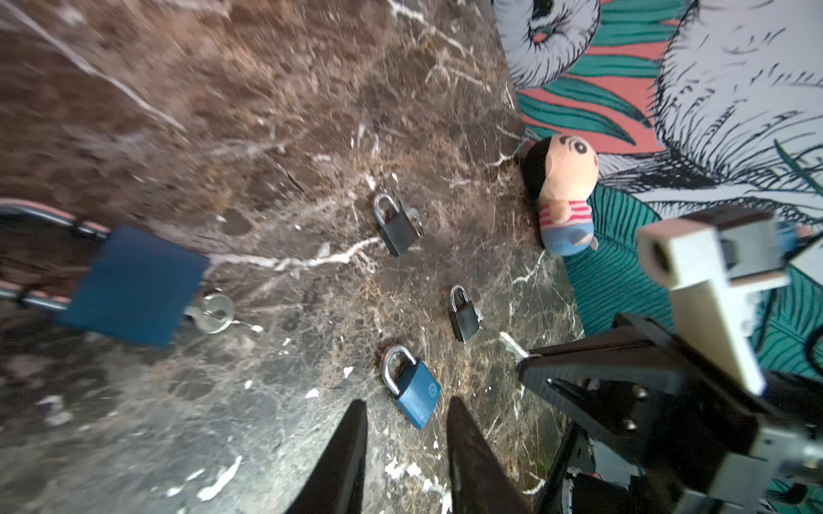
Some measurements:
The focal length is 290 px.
Does pushing the gripper 12 in ahead make its fingertips overshoot the black padlock near x=398, y=231? Answer: yes
If we want the gripper farther from the blue padlock near x=416, y=391, do we nudge it right or left? Answer: left
Using the wrist camera's axes, express the position of the blue padlock near x=416, y=391 relative to the black padlock near x=398, y=231 as left/right, up/down and forward/back distances. Use inches. Count right and down and forward as positive. Answer: (0.6, 4.7, -0.8)
